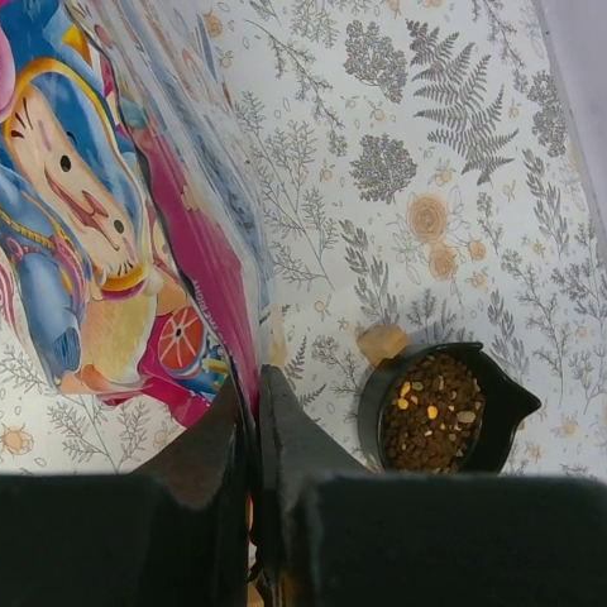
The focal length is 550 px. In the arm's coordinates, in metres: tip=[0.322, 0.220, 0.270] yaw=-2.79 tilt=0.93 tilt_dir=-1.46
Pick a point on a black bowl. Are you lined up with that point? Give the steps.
Black bowl: at (512, 404)
Where the gripper would land if it went straight down: (151, 340)
Offset right in the picture ≈ 0.276 m
Offset up in the picture ≈ -0.053 m
Picture right, in the arm's axes = (cos(yaw), sin(yaw)) = (cos(-2.79), sin(-2.79)) = (-0.939, -0.344)
Picture up, in the arm's axes = (-sin(yaw), cos(yaw)) = (0.344, -0.939)
Move = offset right * picture right + offset up * picture up = 0.276 * (-0.939, -0.344) + (-0.053) * (0.344, -0.939) = (-0.277, -0.045) m
Target = tip + move = (0.322, 0.220) + (-0.277, -0.045) = (0.045, 0.175) m
Distance to move = sqrt((-0.277)^2 + (-0.045)^2) = 0.281 m
Lined up (within 0.02 m)? 0.281 >= 0.02, so no
